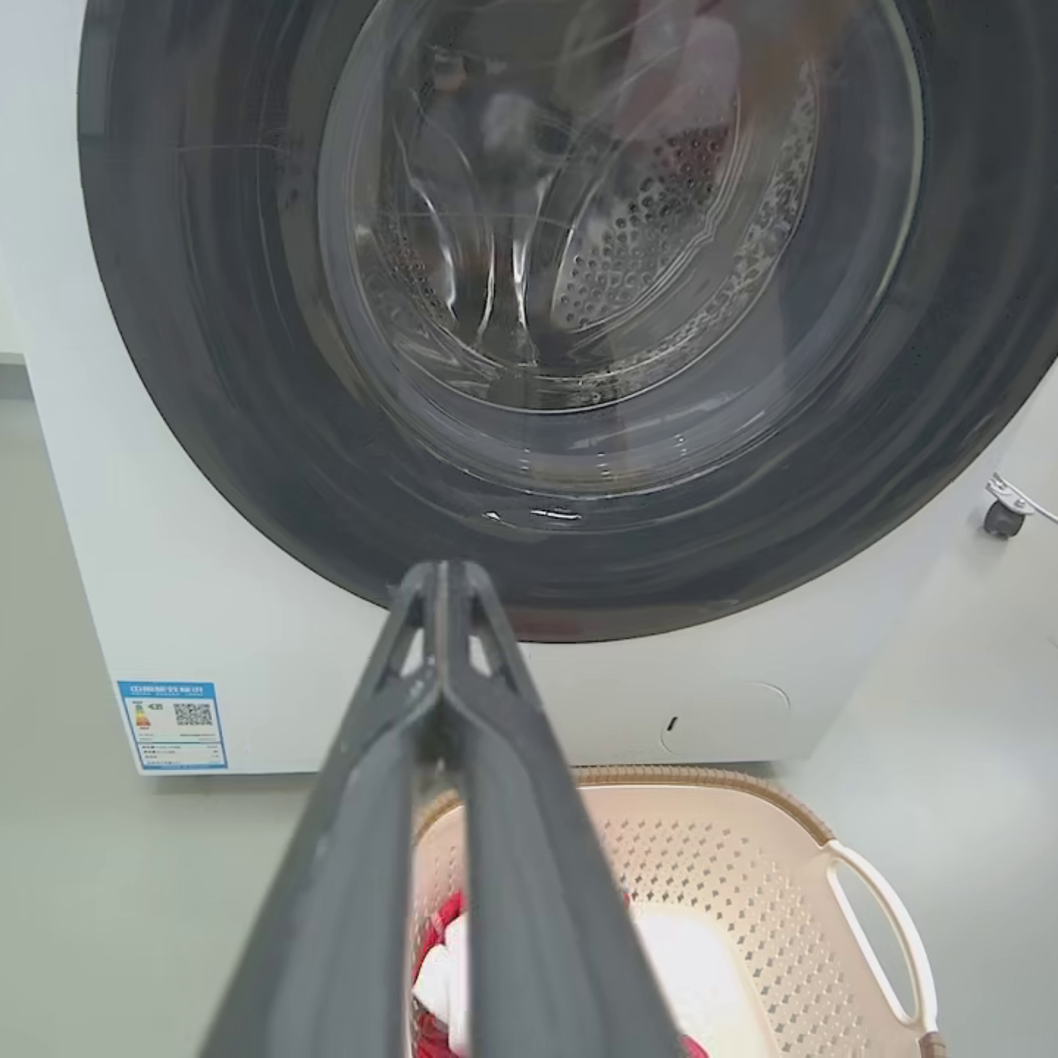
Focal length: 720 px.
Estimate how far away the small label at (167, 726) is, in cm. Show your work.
Actual span: about 7.1 cm
Edges: (130, 726), (219, 726)
Span in pixels = 219 - 130 = 89 px
Distance = focal length * actual span / span in pixels = 720 * 7.1 / 89 = 57.4 cm
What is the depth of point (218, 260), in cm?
33.7
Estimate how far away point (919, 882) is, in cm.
63.4
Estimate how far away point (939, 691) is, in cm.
82.9
